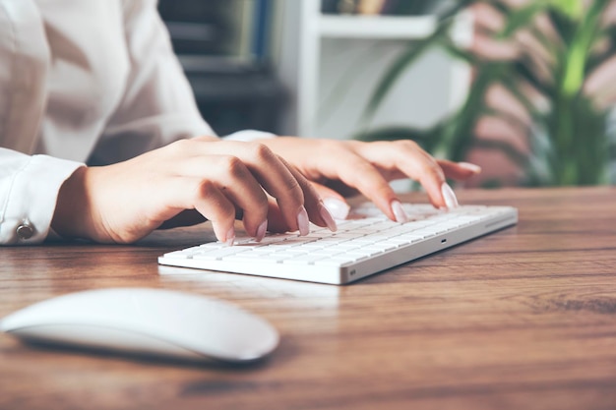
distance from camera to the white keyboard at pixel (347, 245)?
Estimated at 780 mm.
